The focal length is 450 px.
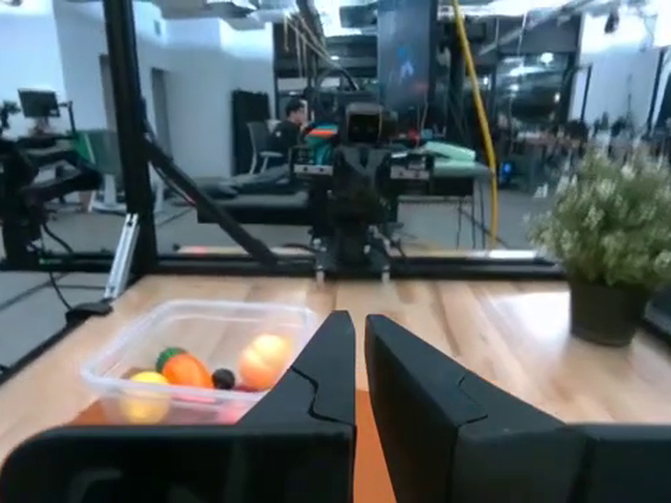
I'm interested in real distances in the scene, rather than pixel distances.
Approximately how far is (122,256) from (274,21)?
4538mm

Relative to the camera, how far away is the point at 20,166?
74.3 cm

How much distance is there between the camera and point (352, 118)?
1.912 ft

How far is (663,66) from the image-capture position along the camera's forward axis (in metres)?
4.278

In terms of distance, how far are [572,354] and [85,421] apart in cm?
51.2

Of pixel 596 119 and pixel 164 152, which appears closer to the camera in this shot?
pixel 164 152

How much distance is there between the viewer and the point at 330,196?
0.731 meters

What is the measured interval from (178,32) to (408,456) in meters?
5.441

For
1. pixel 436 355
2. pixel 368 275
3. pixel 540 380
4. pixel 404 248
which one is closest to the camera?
pixel 436 355

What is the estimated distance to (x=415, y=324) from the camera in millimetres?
599

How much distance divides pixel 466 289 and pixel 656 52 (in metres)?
4.825

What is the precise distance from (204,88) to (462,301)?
476.0 centimetres

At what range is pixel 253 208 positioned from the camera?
116.0 cm

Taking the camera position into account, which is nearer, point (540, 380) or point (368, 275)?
point (540, 380)

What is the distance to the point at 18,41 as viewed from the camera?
4300 mm

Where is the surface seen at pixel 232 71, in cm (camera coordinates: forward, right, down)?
(473.5, -108.9, -189.6)

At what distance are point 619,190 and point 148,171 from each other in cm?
67.6

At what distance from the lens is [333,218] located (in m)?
0.754

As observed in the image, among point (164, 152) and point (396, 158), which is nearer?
point (396, 158)

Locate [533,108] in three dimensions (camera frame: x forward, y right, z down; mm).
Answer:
(4766, 2011, -1463)

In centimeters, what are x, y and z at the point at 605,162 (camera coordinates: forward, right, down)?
(51.9, 29.7, -9.8)

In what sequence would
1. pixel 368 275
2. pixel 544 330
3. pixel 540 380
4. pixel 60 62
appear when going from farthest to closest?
pixel 60 62 > pixel 368 275 > pixel 544 330 > pixel 540 380

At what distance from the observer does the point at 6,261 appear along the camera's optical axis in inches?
31.60
